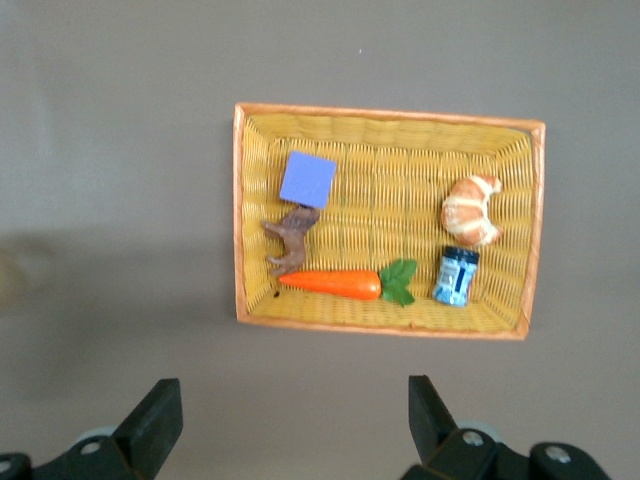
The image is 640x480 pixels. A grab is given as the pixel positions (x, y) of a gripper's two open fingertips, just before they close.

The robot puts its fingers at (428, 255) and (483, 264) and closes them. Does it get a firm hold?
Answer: Yes

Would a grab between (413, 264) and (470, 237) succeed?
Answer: No

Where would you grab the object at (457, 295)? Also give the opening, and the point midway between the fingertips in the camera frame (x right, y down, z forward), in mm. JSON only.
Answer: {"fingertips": [[424, 287], [481, 261]], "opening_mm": 88, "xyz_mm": [186, 47, 550]}

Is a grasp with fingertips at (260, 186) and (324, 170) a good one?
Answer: No

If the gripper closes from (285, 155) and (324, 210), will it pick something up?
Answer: Yes

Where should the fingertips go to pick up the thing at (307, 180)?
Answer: [[279, 172], [337, 189]]

